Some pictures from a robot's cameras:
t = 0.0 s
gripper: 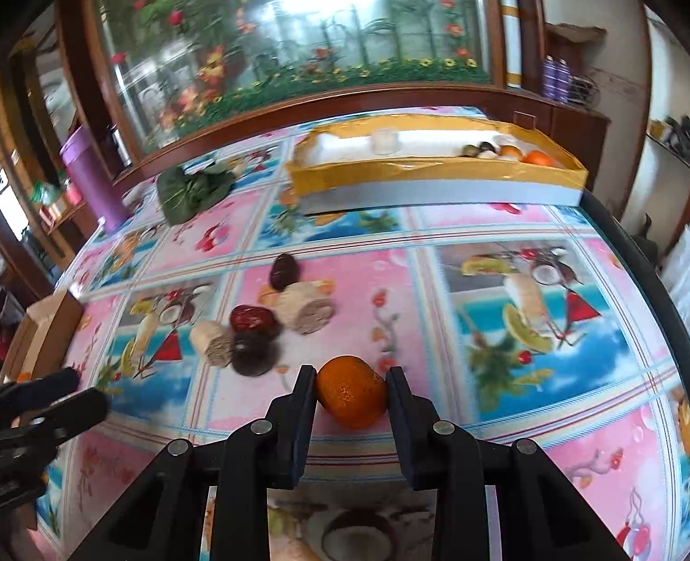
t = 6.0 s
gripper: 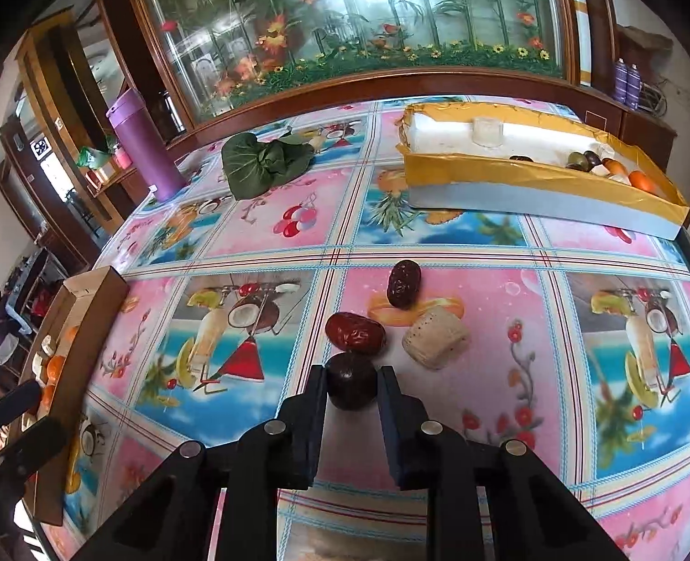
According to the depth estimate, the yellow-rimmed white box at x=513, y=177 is 15.6 cm from the camera.
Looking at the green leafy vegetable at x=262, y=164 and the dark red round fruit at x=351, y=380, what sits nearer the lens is the dark red round fruit.
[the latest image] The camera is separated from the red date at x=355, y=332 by 13.2 cm.
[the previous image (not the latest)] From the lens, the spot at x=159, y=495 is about 4.4 cm away.
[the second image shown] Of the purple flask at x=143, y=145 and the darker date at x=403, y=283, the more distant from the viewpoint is the purple flask.
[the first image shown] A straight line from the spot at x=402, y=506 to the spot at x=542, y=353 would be 11.1 cm long.
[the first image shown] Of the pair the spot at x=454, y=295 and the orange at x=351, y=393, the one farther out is the spot at x=454, y=295.
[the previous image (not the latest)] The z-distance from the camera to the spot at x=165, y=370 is 16.1 cm.
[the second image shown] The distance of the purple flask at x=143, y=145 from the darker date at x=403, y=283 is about 46.8 cm.
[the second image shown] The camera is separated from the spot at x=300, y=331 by 16.1 cm.
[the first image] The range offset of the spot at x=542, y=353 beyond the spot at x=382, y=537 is 4.5 cm.
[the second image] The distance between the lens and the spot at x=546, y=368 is 11.0 cm.
